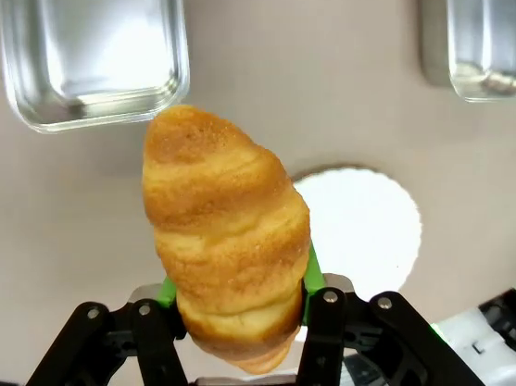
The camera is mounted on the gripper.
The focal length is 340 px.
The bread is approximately five centimetres in width.
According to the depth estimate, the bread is ten centimetres from the camera.
